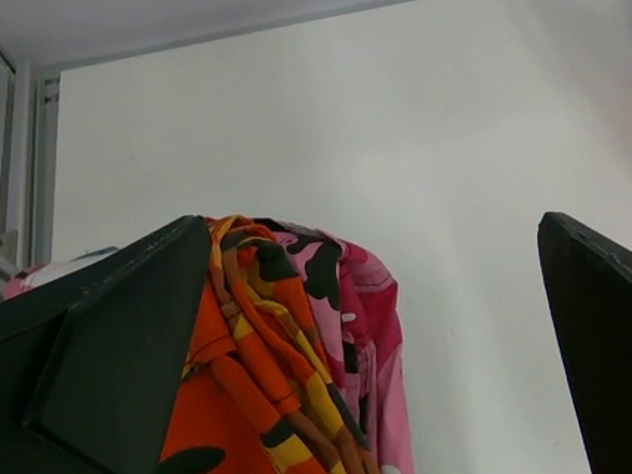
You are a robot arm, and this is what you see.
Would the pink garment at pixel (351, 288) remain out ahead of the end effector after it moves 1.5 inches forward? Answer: yes
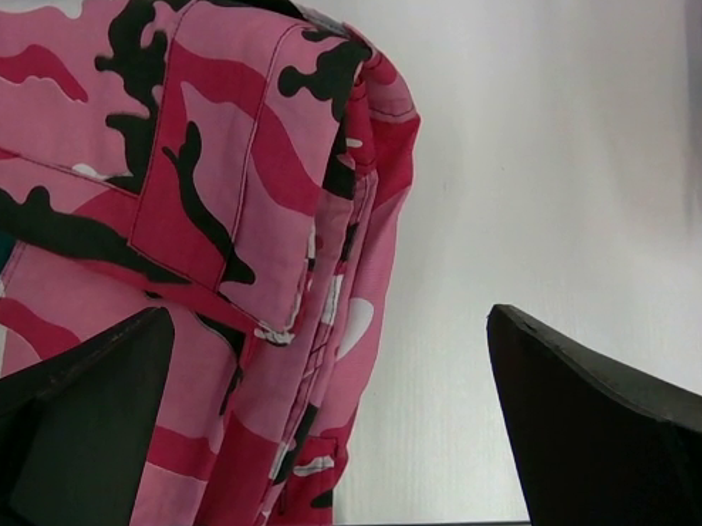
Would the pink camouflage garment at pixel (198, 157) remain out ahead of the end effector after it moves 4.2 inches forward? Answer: yes
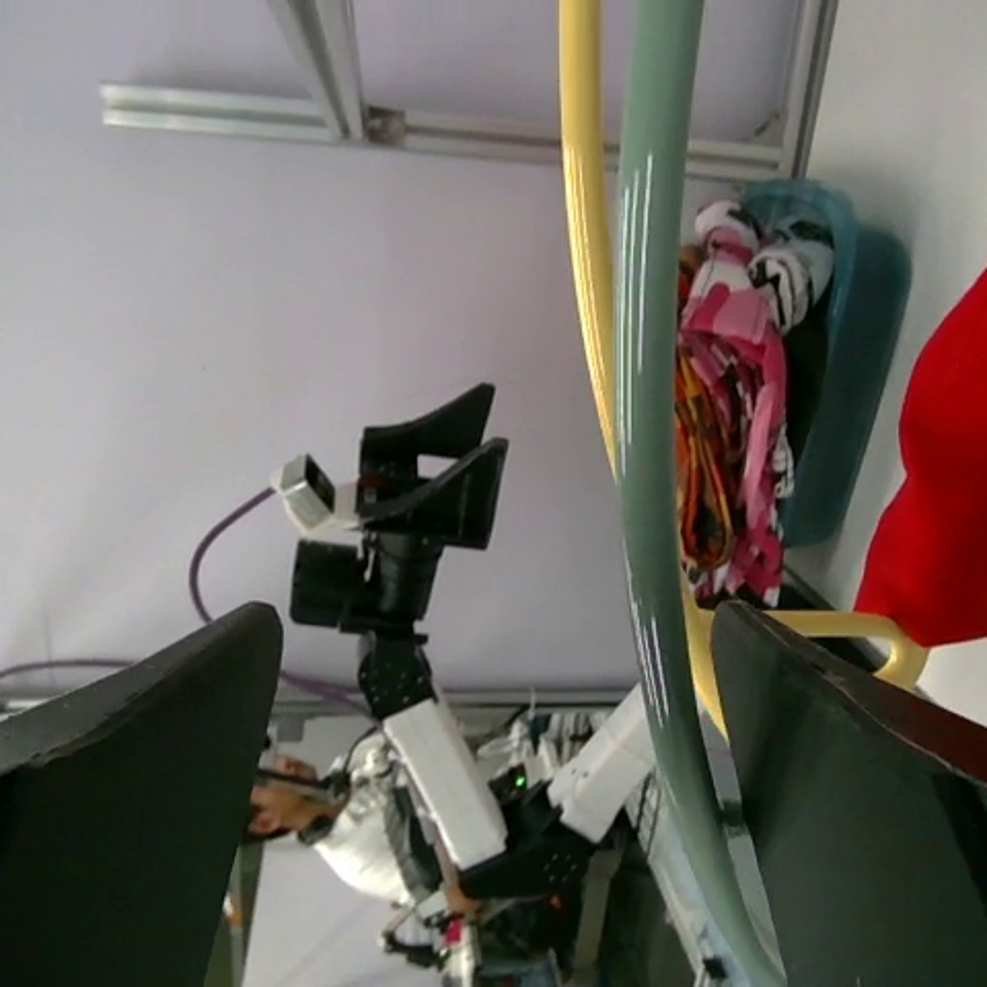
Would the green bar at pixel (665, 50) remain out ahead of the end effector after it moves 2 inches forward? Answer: no
